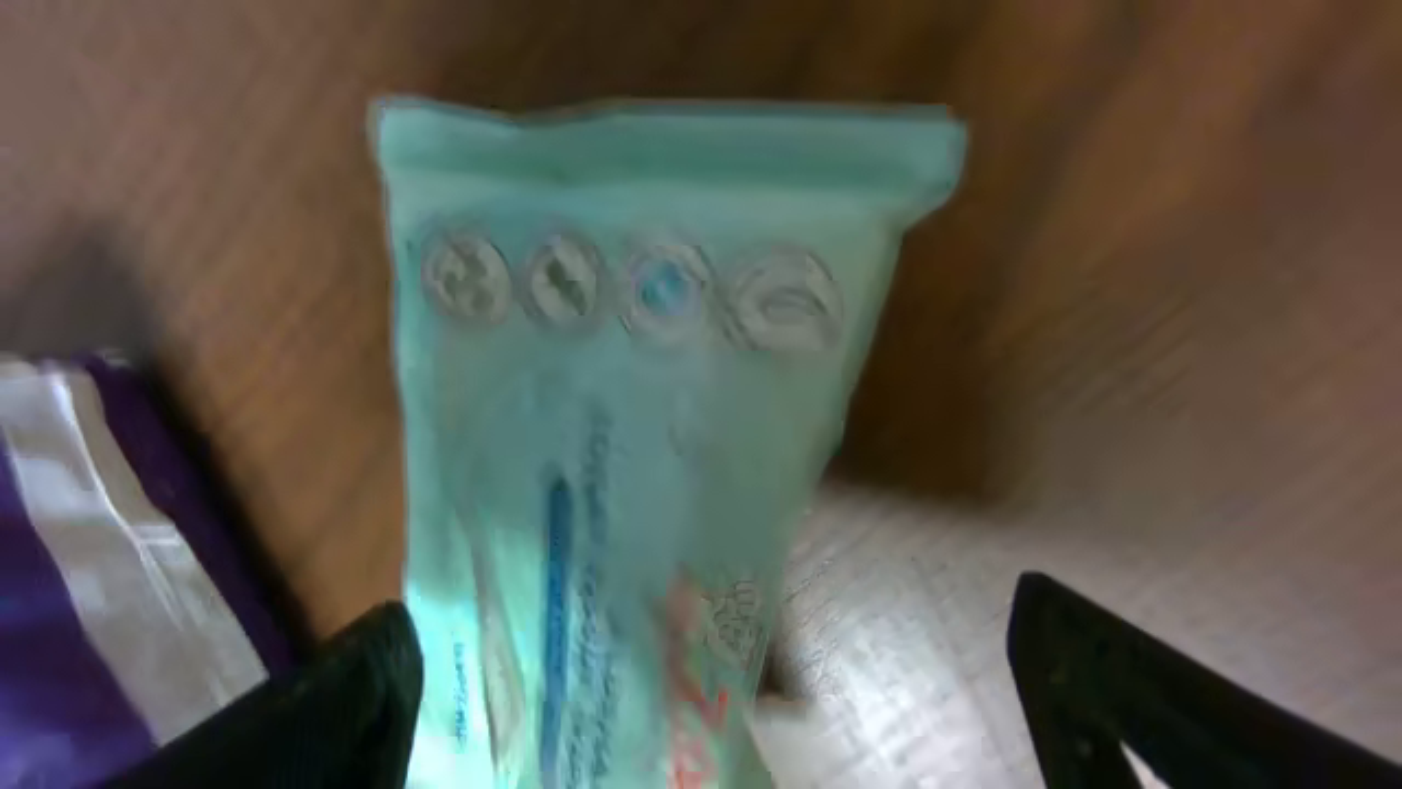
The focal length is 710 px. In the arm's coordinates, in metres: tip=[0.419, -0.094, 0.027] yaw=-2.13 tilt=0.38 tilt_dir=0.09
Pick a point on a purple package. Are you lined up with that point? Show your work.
Purple package: at (143, 636)
Going straight down, the gripper lands at: (739, 561)
Gap right in the image ≈ -0.104 m
Gap up in the image ≈ -0.014 m
Image right, in the arm's axes = (cos(yaw), sin(yaw)) = (cos(-2.13), sin(-2.13)) = (-0.531, -0.848)
Image up, in the arm's axes = (-sin(yaw), cos(yaw)) = (0.848, -0.531)
Move = gap right · image right + gap up · image up = -0.104 · (-0.531, -0.848) + (-0.014) · (0.848, -0.531) = (0.043, 0.096) m
Goal = tip + move = (0.419, -0.094) + (0.043, 0.096) = (0.462, 0.002) m
Distance to move = √(0.043² + 0.096²) = 0.105 m
Lined up (within 0.02 m)? 0.105 ≥ 0.02, so no
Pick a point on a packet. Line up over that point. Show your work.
Packet: at (645, 248)
Going straight down, the gripper lands at: (739, 561)
Gap right in the image ≈ -0.006 m
Gap up in the image ≈ 0.053 m
Image right, in the arm's axes = (cos(yaw), sin(yaw)) = (cos(-2.13), sin(-2.13)) = (-0.531, -0.848)
Image up, in the arm's axes = (-sin(yaw), cos(yaw)) = (0.848, -0.531)
Move = gap right · image right + gap up · image up = -0.006 · (-0.531, -0.848) + 0.053 · (0.848, -0.531) = (0.048, -0.023) m
Goal = tip + move = (0.419, -0.094) + (0.048, -0.023) = (0.467, -0.117) m
Distance to move = √(0.048² + (-0.023)²) = 0.053 m
Lined up before the move (within 0.02 m)? 0.053 ≥ 0.02, so no
